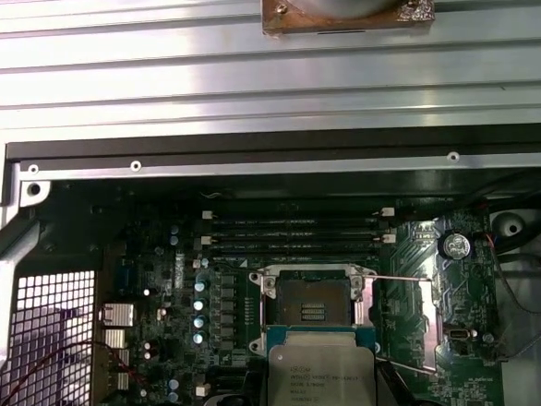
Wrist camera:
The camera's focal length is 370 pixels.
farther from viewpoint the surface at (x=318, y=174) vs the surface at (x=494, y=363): the surface at (x=494, y=363)
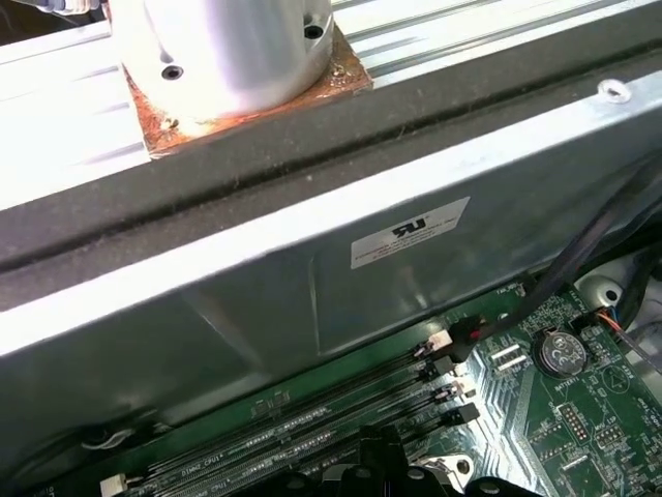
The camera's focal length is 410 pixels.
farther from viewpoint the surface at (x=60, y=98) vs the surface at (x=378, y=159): the surface at (x=60, y=98)
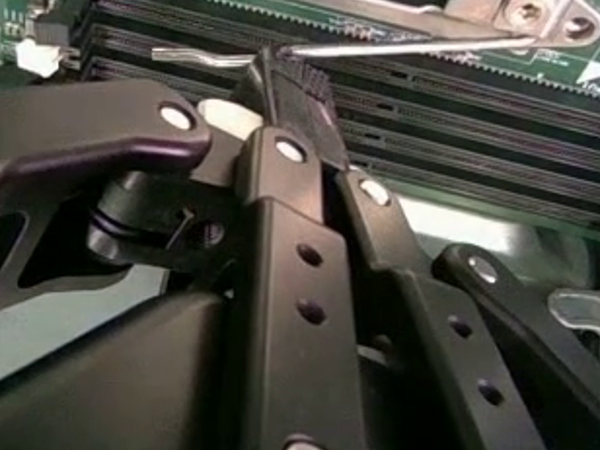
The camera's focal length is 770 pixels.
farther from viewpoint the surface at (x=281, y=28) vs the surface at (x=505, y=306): the surface at (x=281, y=28)
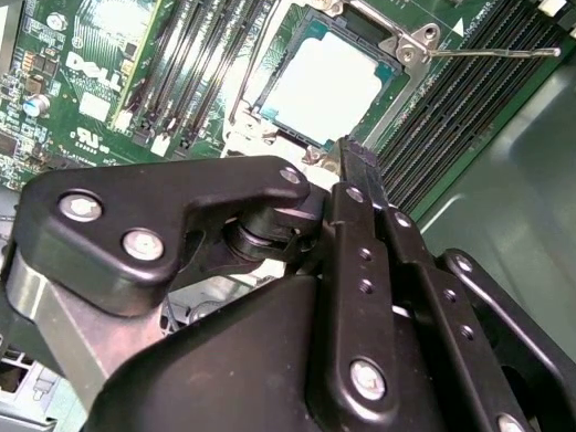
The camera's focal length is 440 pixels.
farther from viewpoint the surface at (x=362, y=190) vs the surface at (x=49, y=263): the surface at (x=362, y=190)
